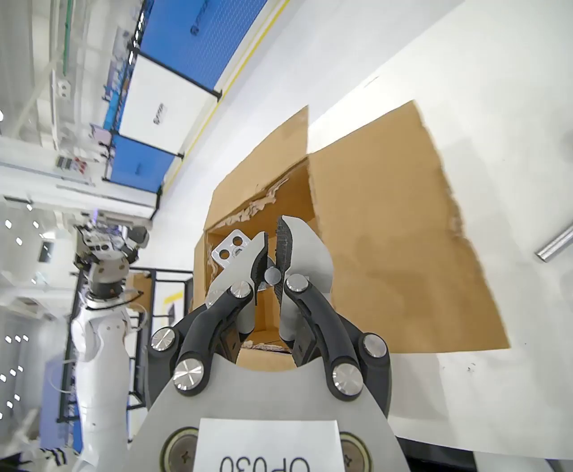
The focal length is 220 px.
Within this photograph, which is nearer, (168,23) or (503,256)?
(503,256)

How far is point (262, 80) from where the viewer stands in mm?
2152

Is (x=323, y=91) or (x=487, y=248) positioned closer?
(x=487, y=248)

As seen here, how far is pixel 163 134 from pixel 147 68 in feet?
3.12

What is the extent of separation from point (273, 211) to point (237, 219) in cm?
7.5

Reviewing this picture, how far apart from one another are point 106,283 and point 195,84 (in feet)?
10.21

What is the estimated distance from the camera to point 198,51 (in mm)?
2407

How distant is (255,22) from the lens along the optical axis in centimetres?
222.8

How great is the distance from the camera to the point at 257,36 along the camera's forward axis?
2.36 metres

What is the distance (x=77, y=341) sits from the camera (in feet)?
1.32

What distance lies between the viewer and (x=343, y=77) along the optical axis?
133.6cm

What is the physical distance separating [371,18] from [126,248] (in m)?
1.80

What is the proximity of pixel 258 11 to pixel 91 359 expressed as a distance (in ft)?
10.24

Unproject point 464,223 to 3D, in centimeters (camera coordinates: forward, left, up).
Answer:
(25.9, -24.5, 0.5)

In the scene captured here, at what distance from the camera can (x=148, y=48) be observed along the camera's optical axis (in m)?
2.28

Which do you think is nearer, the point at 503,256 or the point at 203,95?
the point at 503,256

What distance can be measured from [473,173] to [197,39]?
311.3 cm

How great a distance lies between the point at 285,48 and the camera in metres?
1.91

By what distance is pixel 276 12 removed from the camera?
2.12 metres

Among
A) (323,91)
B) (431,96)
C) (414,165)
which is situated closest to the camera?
(414,165)

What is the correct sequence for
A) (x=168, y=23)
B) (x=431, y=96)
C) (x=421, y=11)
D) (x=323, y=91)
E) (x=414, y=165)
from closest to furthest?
(x=414, y=165)
(x=431, y=96)
(x=421, y=11)
(x=323, y=91)
(x=168, y=23)

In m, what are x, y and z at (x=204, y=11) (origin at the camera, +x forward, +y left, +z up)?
(2.056, 0.736, 2.258)

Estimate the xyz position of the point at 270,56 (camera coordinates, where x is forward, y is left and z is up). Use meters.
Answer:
(2.104, 0.057, 1.755)
